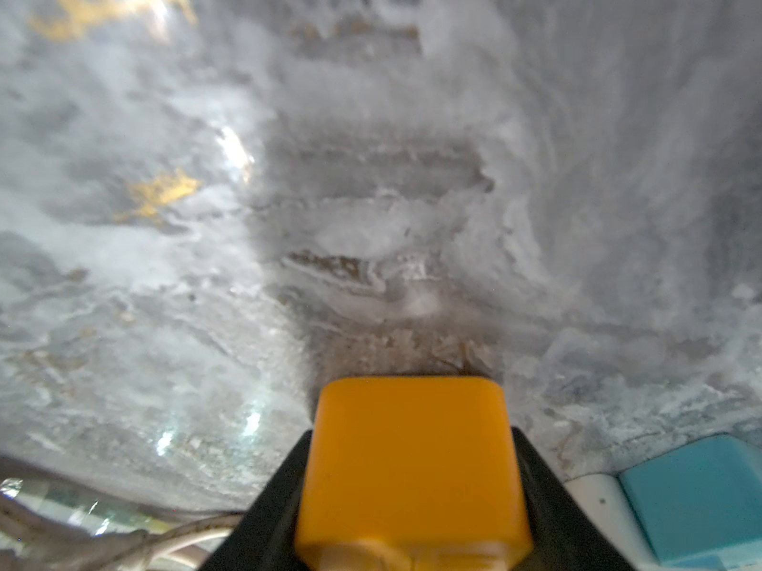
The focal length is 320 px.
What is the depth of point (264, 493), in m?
0.07
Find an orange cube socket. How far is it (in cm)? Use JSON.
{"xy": [415, 494], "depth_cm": 6.5}
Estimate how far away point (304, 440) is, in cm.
8.9
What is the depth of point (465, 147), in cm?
4.7
